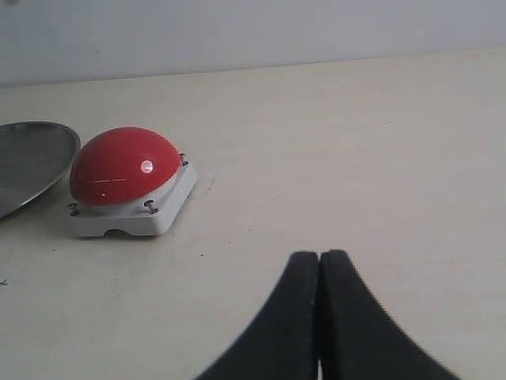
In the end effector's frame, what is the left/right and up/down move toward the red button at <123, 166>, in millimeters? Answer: Shift 150 mm left and 73 mm down.
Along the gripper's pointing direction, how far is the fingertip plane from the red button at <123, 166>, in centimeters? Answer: I'd say 26.2 cm.
